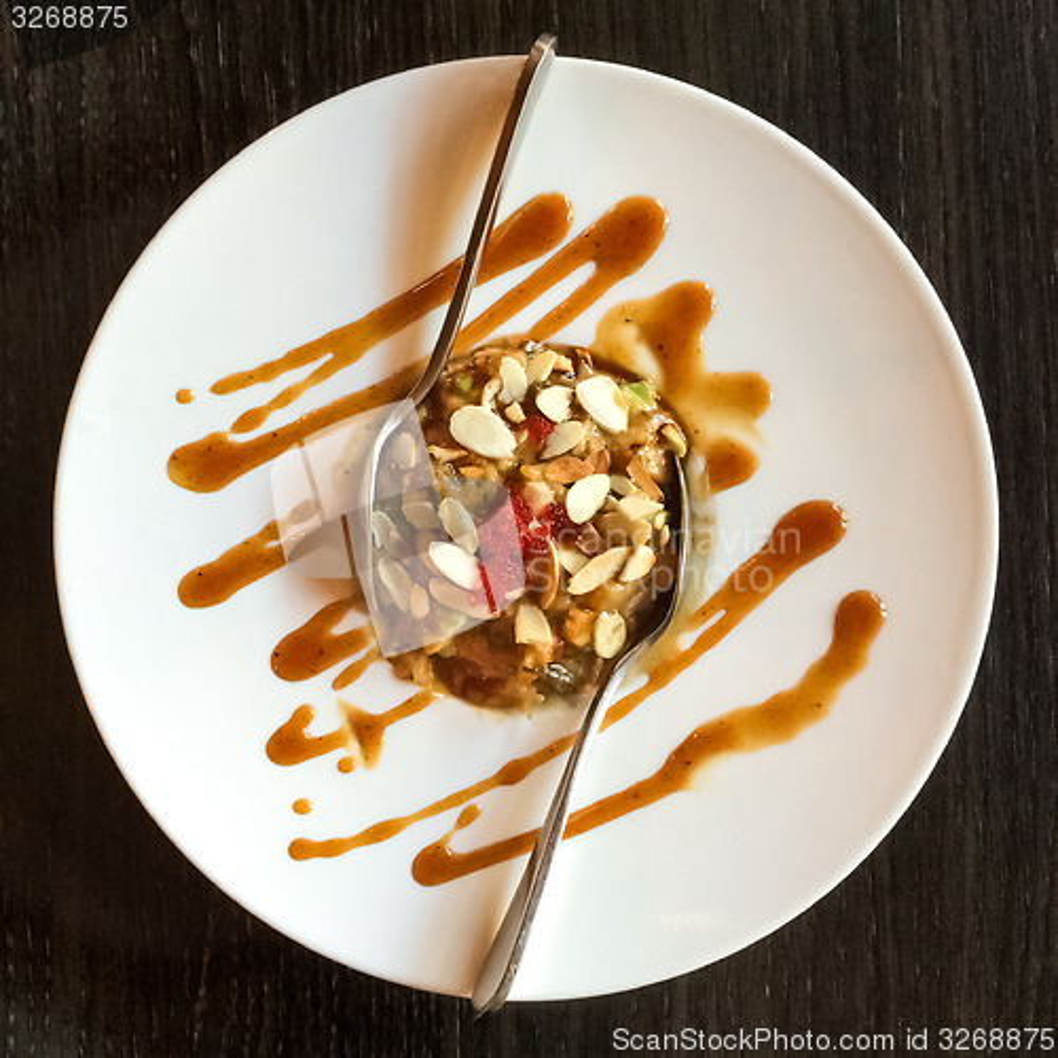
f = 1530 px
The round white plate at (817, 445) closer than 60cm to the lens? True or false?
true
